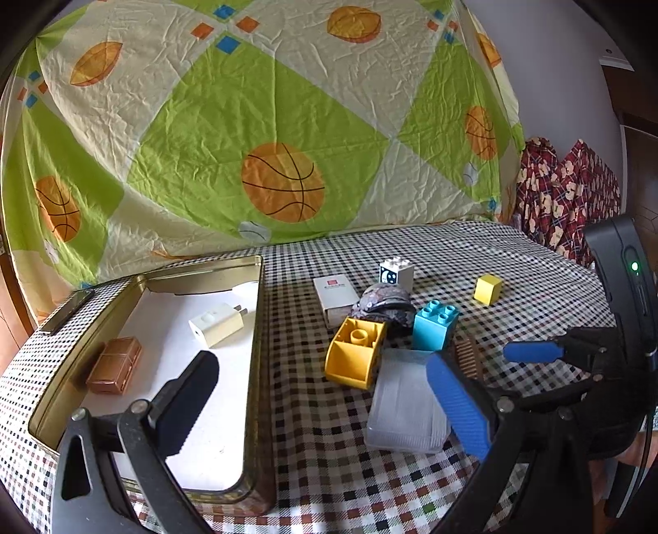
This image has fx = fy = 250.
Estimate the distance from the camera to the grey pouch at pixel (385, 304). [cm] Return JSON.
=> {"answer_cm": 21}
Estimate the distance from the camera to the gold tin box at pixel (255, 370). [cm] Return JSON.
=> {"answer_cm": 15}
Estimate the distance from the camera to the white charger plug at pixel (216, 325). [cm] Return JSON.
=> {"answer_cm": 23}
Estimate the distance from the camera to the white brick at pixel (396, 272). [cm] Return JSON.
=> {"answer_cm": 28}
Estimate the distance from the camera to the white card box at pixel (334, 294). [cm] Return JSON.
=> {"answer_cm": 27}
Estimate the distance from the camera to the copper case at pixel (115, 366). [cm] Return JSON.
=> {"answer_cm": 17}
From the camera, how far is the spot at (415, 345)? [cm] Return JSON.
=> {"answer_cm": 21}
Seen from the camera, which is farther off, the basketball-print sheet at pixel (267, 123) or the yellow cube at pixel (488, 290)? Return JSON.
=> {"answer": "basketball-print sheet"}
